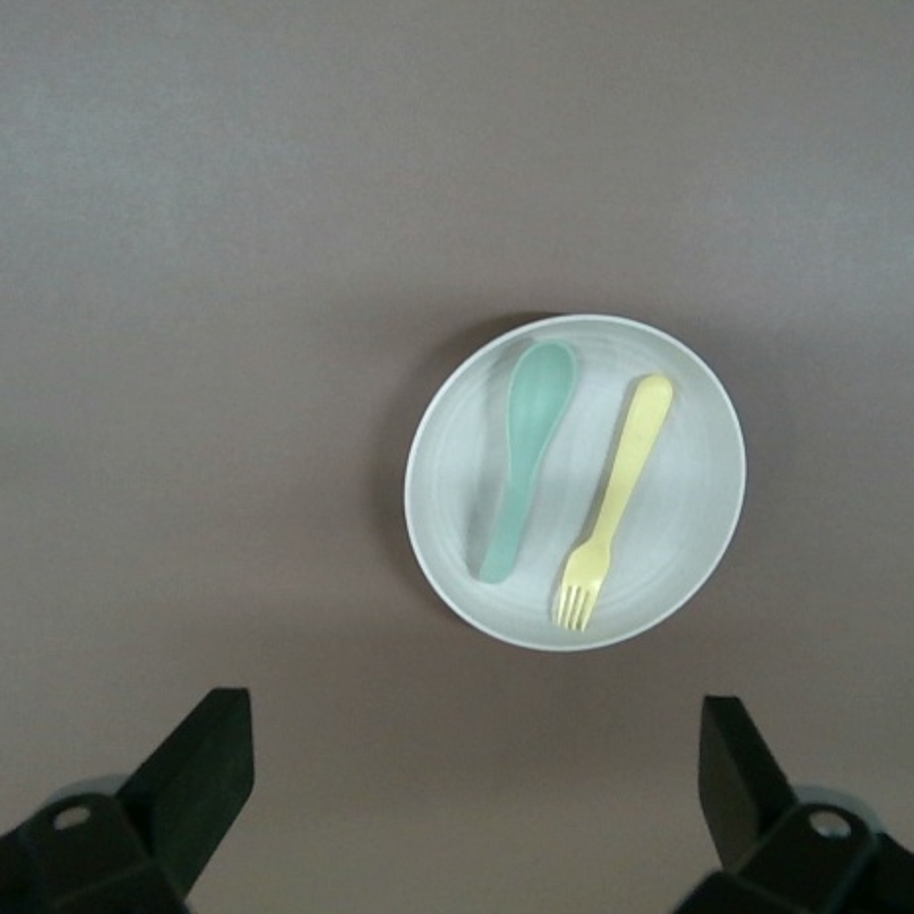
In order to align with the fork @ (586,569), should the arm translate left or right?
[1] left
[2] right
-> 2
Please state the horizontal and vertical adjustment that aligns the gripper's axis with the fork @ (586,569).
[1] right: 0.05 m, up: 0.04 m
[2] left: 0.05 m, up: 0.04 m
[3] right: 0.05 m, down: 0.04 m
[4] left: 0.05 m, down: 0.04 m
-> 3
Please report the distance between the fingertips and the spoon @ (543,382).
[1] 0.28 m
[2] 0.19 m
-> 1
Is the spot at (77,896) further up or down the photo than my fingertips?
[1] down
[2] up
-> 1
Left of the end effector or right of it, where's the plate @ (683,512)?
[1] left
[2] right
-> 2
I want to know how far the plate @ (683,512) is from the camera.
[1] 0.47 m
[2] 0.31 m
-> 1
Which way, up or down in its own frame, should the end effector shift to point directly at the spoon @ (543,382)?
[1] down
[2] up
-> 2
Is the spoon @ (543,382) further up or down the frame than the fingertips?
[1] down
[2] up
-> 2
